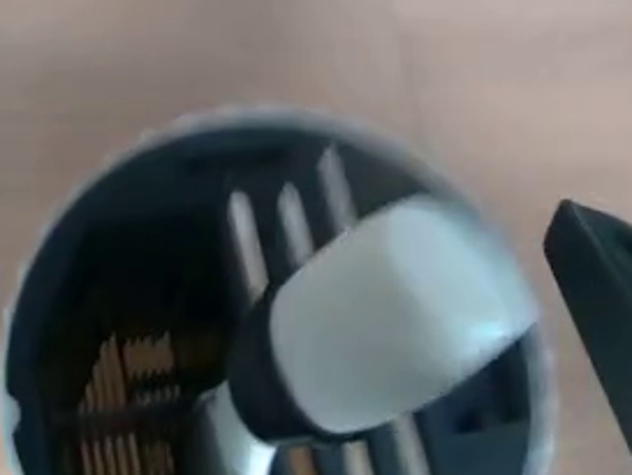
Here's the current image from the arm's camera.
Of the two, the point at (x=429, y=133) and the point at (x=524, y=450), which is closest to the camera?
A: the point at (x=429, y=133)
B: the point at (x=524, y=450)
B: the point at (x=524, y=450)
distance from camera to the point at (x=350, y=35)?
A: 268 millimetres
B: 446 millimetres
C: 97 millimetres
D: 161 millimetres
B: 446 millimetres
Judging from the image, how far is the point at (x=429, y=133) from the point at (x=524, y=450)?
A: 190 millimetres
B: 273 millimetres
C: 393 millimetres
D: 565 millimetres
B: 273 millimetres
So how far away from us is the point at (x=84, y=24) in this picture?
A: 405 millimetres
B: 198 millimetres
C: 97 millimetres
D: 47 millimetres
A: 405 millimetres
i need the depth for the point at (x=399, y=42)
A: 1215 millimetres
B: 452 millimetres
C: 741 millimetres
B: 452 millimetres
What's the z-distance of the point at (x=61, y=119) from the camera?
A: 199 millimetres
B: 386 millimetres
B: 386 millimetres
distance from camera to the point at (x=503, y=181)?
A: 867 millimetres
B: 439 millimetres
B: 439 millimetres
